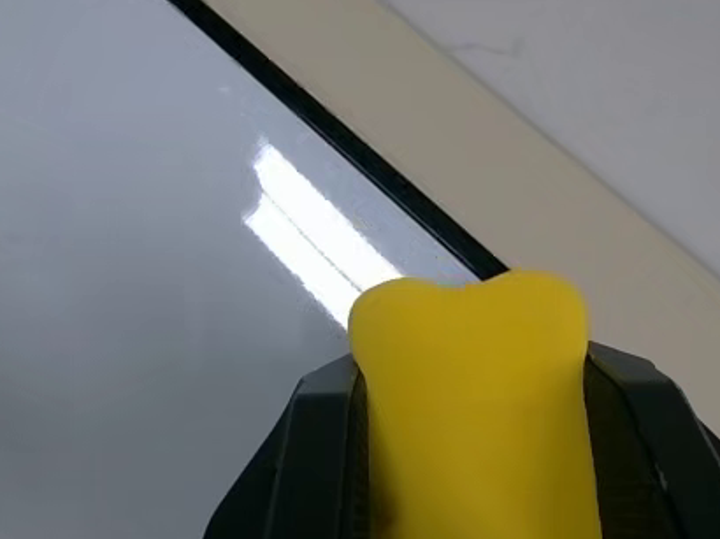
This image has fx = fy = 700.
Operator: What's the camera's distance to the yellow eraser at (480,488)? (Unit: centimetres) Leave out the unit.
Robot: 8.3
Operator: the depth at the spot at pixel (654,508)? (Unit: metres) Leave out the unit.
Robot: 0.064
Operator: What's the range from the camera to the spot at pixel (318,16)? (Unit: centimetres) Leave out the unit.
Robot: 15.2
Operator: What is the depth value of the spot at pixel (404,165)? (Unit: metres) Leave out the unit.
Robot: 0.139
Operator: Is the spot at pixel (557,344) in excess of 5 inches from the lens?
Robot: No
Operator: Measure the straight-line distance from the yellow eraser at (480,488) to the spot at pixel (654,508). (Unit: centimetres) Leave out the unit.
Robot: 2.3
